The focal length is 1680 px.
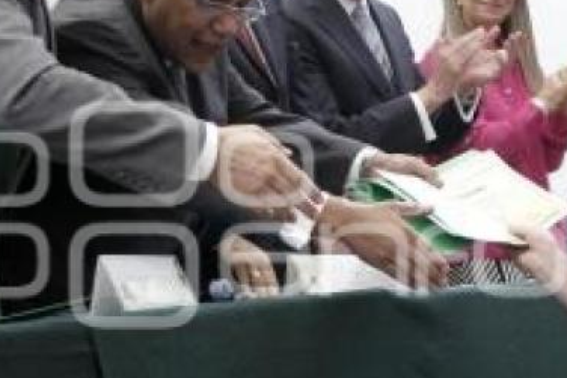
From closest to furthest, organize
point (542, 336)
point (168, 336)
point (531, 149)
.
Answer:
point (168, 336) → point (542, 336) → point (531, 149)

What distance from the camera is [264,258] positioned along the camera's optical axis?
2724mm

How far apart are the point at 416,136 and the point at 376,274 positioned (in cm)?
73

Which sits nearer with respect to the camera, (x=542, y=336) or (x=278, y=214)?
(x=278, y=214)

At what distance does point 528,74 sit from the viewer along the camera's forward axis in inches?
303

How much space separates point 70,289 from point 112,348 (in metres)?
0.49

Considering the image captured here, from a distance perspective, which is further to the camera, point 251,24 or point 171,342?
point 251,24

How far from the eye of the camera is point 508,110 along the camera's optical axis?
13.7ft

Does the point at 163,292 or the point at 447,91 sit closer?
the point at 163,292

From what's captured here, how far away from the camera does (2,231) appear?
102 inches

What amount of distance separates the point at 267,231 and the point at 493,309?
575 mm

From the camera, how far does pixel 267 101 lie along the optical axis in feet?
10.6

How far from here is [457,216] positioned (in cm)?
280

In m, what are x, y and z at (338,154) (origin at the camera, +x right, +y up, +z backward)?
(0.10, 0.06, -2.99)

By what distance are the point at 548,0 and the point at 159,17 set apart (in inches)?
272

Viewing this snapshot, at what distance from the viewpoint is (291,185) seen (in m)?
2.36

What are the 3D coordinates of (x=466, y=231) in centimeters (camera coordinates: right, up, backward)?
(30, -7, -272)

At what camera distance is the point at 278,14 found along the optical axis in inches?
145

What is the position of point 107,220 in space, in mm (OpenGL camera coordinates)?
(-271, -49, -2615)

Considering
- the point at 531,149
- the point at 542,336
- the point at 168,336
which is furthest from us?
the point at 531,149

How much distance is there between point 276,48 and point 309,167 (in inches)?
25.7

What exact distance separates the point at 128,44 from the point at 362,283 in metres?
0.55

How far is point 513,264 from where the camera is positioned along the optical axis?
3.47m
